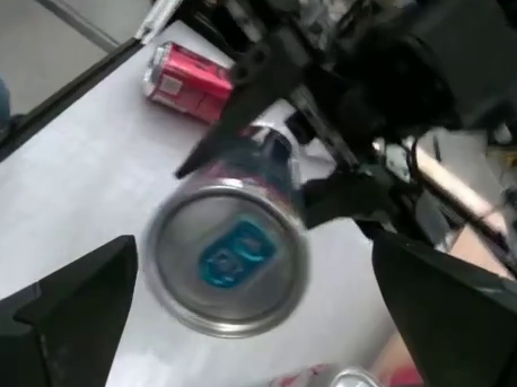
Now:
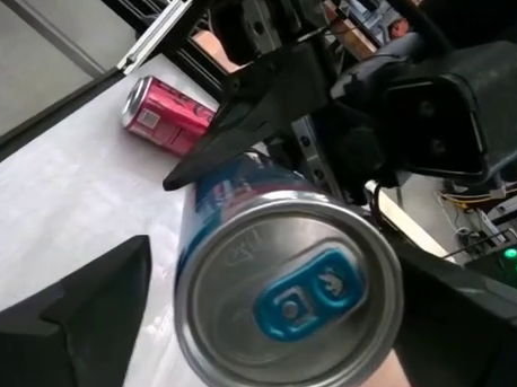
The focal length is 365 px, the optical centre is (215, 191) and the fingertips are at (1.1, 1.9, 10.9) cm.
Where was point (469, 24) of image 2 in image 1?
out of view
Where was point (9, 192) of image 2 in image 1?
[39, 169]
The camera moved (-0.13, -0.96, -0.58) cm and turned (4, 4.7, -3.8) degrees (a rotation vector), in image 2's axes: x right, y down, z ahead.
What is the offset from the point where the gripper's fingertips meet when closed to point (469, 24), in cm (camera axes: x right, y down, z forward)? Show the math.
Same point in image 1: out of view, so can't triangulate
Depth by eye: about 18.4 cm
Right of the camera: about 12.9 cm
Down from the camera: about -8.6 cm
From the fingertips = (right, down, depth) - fingertips = (12.9, -8.6, 18.4) - (1.1, 1.9, 10.9) = (11.8, -10.5, 7.5) cm
Would the fingertips close on that exact spot? no
